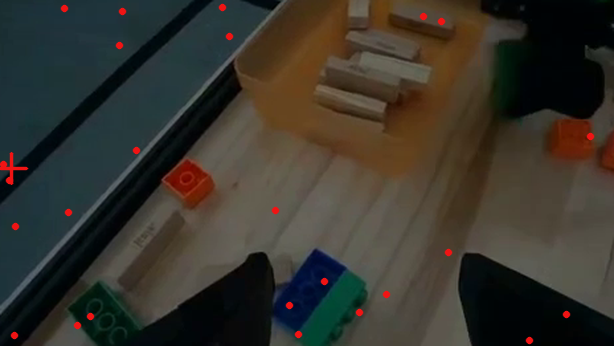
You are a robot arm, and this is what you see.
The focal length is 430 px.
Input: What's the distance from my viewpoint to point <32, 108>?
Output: 161.7 cm
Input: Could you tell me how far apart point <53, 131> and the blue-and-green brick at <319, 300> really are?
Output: 153.6 cm
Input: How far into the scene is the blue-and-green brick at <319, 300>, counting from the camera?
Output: 31.9 cm
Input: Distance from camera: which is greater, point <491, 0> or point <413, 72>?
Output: point <413, 72>
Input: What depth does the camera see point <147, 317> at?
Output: 34.7 cm
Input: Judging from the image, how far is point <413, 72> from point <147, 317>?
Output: 32.9 cm
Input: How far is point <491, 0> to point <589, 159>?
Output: 18.2 cm
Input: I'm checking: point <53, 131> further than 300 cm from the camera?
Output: no
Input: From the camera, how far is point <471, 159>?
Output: 40.4 cm
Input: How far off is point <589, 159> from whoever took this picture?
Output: 39.5 cm
